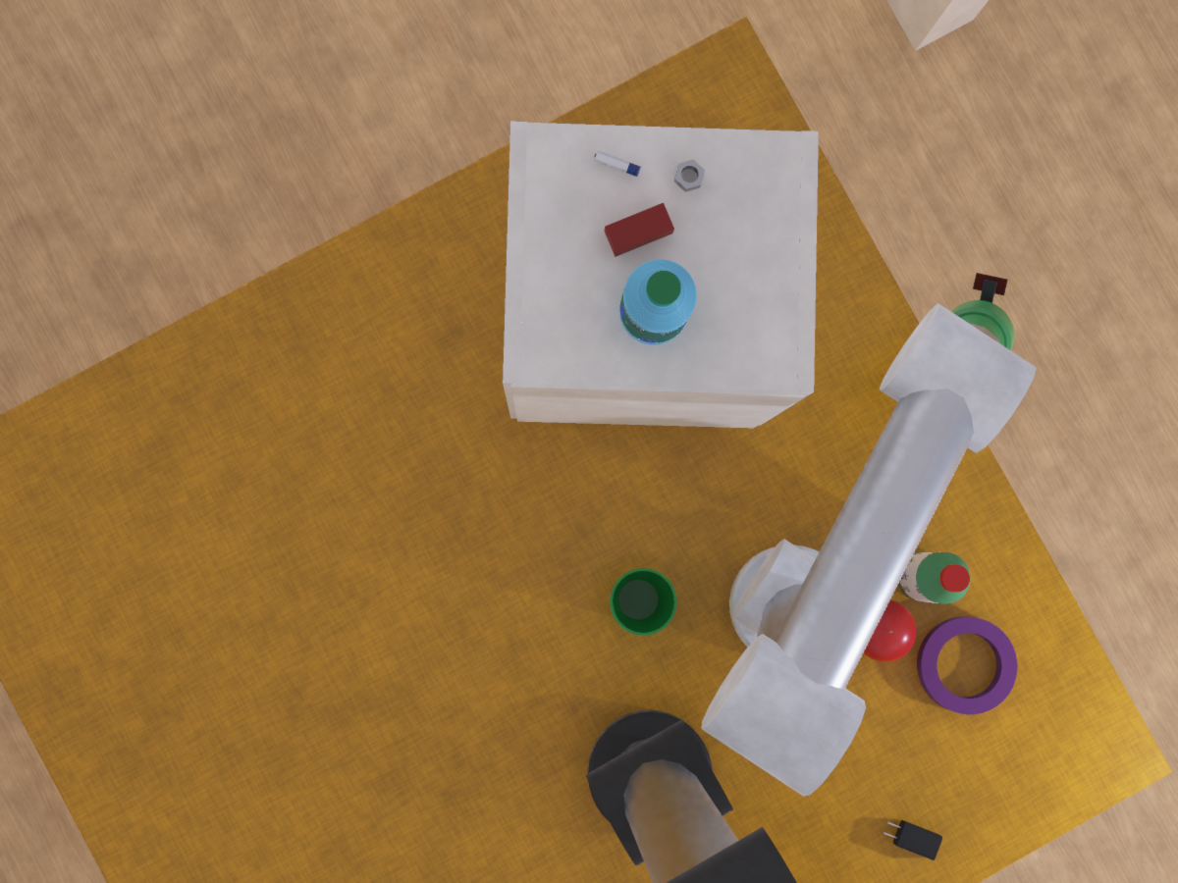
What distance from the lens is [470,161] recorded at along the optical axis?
2802mm

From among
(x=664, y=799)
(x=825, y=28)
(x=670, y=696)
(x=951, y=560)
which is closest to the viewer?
(x=664, y=799)

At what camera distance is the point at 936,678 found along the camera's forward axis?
1.998m

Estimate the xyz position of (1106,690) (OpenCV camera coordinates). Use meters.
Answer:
(0.611, 0.294, 2.026)

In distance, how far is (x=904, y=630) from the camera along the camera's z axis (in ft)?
6.433

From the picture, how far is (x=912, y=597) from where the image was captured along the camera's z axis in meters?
2.006

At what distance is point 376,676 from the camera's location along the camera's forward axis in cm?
200.5

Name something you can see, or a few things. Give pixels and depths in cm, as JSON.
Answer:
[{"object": "charger", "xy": [917, 840], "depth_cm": 198.4}]

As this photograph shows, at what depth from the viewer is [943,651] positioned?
2024mm

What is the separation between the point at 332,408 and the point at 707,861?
2.967 ft

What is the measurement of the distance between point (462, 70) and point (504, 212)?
2.763ft

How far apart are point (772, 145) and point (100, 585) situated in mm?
941

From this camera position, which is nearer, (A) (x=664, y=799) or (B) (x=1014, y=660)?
(A) (x=664, y=799)

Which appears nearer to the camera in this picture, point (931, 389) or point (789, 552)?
point (931, 389)

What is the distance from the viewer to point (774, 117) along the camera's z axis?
2063 mm

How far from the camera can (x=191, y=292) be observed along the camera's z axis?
2.775 meters

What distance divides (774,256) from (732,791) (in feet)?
2.263

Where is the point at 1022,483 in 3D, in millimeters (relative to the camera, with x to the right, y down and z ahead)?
(704, 68, 2789)
